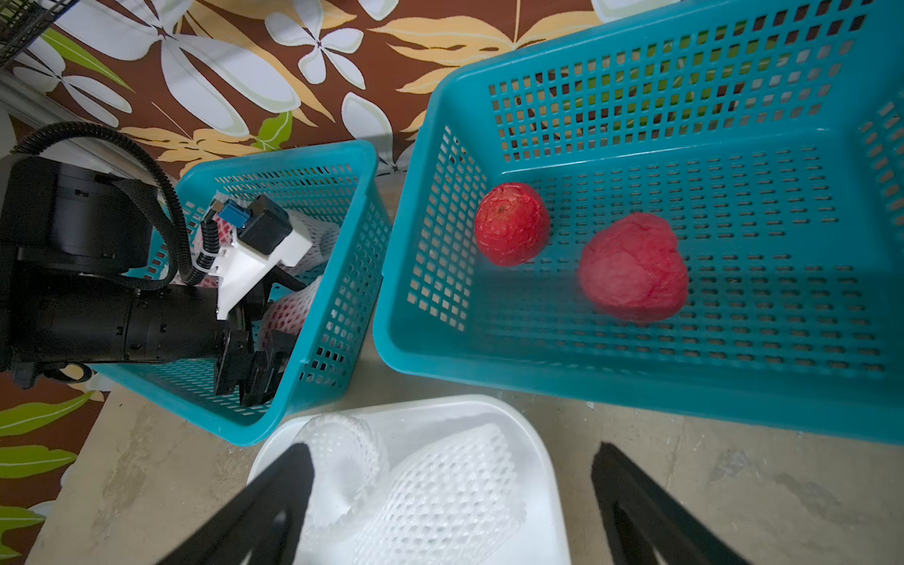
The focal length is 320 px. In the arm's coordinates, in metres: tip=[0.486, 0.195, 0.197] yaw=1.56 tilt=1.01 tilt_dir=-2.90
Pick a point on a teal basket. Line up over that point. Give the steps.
Teal basket: pixel (717, 116)
Where the gripper would land: (540, 466)
Offset right in the image ~ 0.182 m
Offset up in the image ~ 0.244 m
Image right, in the arm's axes = (cos(yaw), sin(yaw)) = (cos(1.56), sin(1.56)) = (0.011, 1.000)
Image up, in the arm's axes = (-sin(yaw), cos(yaw)) = (-1.000, 0.011)
Move = offset right * image right + offset up * image up = 0.182 * (0.011, 1.000) + 0.244 * (-1.000, 0.011) = (-0.242, 0.185) m
New position = tip + move = (0.486, 0.195) + (-0.242, 0.185) = (0.244, 0.380) m
Distance to move = sqrt((-0.242)**2 + 0.185**2) = 0.305 m
Lined up already (within 0.02 m)? 0.305 >= 0.02, so no
